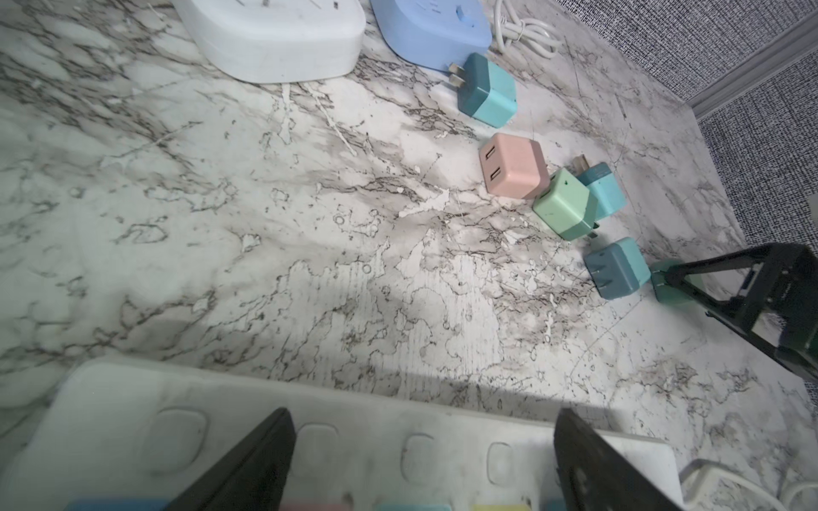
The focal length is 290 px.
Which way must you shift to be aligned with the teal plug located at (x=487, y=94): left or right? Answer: right
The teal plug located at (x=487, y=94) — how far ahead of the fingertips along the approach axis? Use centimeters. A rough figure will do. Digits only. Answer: 20
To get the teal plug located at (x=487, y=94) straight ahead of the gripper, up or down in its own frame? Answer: up
